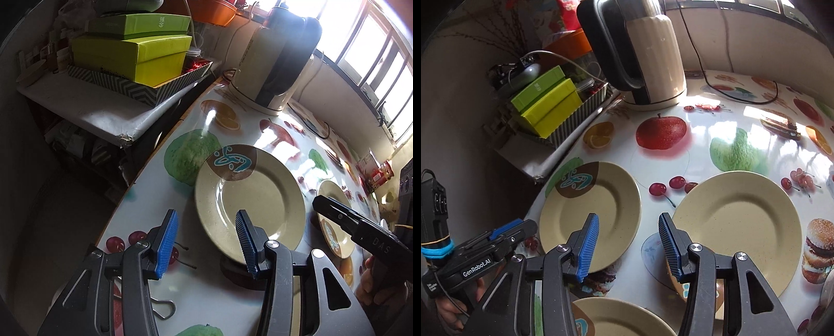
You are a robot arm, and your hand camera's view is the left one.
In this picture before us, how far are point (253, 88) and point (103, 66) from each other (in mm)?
301

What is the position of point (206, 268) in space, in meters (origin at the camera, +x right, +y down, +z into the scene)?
(0.001, 0.090, 0.132)

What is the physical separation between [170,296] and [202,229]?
7.5 cm

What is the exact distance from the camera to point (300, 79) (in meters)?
0.249

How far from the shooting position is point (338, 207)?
118 millimetres

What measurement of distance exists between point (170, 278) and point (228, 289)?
0.058 m

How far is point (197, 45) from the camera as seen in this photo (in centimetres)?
32.2

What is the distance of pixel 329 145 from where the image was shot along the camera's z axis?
0.367m

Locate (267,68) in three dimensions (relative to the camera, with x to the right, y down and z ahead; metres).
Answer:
(0.115, -0.195, 0.230)

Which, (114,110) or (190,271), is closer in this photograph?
(190,271)

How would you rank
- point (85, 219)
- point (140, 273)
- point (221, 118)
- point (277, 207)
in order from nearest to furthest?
point (140, 273)
point (277, 207)
point (221, 118)
point (85, 219)

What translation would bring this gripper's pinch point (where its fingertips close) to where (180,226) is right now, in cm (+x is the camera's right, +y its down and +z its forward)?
(-2.4, 1.7, 1.7)

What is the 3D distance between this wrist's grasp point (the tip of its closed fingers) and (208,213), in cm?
1.4

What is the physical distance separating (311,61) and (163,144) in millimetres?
327

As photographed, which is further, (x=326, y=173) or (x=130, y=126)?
(x=326, y=173)

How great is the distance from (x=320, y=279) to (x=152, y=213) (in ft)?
0.476

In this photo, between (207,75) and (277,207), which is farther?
(207,75)

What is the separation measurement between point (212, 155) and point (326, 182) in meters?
0.217

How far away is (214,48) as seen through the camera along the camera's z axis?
43.8 cm

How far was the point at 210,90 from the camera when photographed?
0.985ft

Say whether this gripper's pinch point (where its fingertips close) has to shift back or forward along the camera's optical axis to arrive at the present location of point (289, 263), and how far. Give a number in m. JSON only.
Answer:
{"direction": "back", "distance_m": 0.073}

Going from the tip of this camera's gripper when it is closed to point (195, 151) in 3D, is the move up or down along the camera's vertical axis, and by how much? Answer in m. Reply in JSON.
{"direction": "up", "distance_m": 0.063}

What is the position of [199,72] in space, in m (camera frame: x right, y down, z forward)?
(-0.014, -0.220, 0.296)

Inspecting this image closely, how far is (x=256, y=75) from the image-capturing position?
0.841ft

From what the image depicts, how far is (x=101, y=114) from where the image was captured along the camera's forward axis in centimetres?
19.6

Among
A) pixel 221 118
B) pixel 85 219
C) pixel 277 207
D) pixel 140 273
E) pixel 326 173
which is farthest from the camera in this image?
pixel 85 219

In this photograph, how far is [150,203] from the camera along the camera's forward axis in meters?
0.151
